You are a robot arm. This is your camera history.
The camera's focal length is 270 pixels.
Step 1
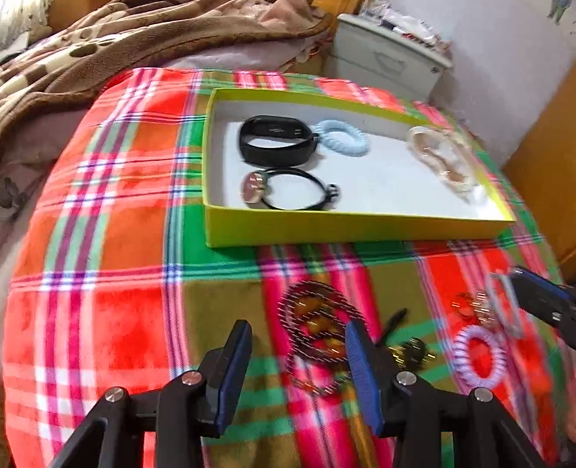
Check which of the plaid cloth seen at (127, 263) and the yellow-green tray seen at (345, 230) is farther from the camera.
The yellow-green tray
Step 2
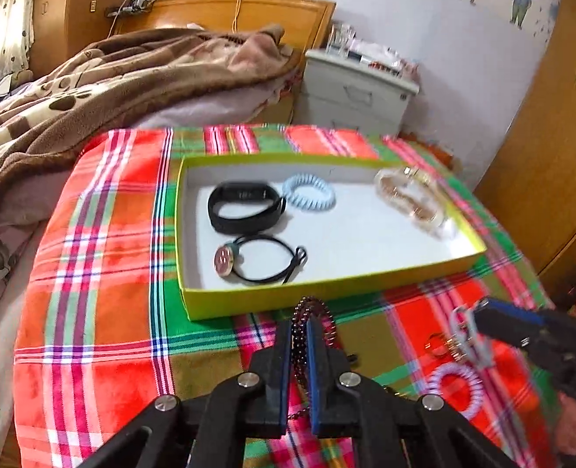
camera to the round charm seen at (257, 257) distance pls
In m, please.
About 0.199m
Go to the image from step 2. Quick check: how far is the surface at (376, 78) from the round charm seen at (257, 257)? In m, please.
About 0.833m
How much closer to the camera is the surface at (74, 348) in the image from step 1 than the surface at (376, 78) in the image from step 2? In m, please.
0.658m
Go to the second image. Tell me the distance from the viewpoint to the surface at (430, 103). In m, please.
About 1.089m
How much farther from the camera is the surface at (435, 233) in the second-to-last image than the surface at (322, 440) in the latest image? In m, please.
0.065m
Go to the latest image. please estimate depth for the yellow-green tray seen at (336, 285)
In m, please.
About 0.166m
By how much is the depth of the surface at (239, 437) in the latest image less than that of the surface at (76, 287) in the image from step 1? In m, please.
0.059m
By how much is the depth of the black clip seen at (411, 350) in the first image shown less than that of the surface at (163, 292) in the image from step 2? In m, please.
0.038m
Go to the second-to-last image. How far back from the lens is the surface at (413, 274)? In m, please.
About 0.166m
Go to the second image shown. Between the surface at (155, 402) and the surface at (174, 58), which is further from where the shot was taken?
The surface at (174, 58)
